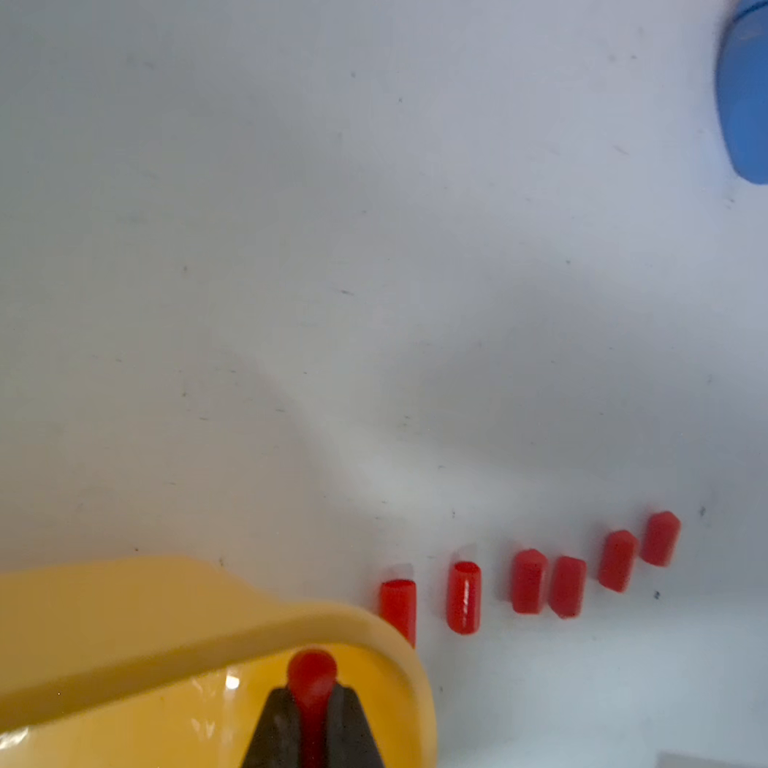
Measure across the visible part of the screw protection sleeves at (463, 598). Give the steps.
Real size ~ 2.6 cm
Edge pixels: (461, 633), (466, 561)
Size in pixels = sqrt((466 - 461)**2 + (633 - 561)**2) = 72 px
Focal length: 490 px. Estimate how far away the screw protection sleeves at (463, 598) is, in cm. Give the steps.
Distance = focal length * real size / size in pixels = 490 * 2.6 / 72 = 17.7 cm
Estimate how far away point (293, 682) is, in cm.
8.9
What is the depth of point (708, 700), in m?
0.28
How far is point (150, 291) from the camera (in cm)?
12.5
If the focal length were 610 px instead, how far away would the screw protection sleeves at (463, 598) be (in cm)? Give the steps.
Distance = focal length * real size / size in pixels = 610 * 2.6 / 72 = 22.0 cm
